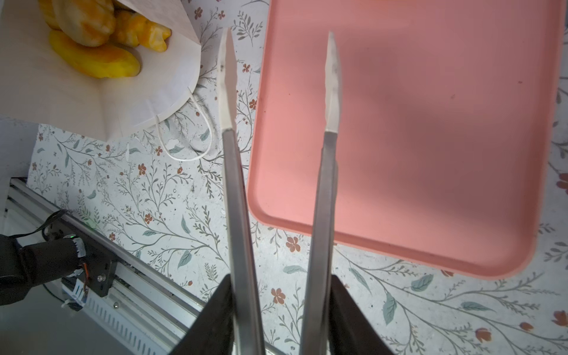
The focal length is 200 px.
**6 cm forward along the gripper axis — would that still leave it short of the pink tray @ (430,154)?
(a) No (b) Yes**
b

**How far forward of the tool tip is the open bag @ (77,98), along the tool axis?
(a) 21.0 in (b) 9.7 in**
b

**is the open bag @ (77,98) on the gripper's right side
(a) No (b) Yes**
a

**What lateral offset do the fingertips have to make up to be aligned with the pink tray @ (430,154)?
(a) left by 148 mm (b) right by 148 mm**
b

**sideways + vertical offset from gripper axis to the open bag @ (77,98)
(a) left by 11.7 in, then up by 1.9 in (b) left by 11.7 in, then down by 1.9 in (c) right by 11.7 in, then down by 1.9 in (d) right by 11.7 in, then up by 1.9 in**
a

